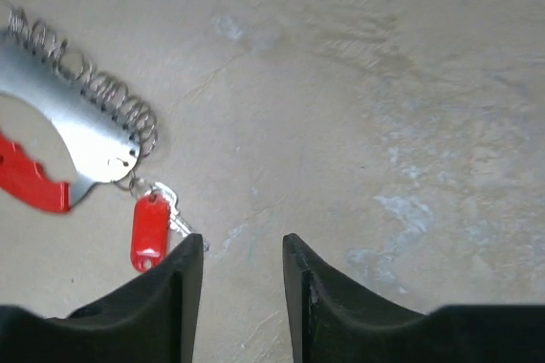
> Counting pixel columns from the left edge, does the red tag at pixel column 153, row 210 come before the middle column?
yes
> Which direction, right or left, would you tug the red tag at pixel column 153, row 210 to get it farther from the middle of the image?
left
> Once the photo is flipped left to right, which side of the frame holds the key at pixel column 178, row 224, right or left?
right
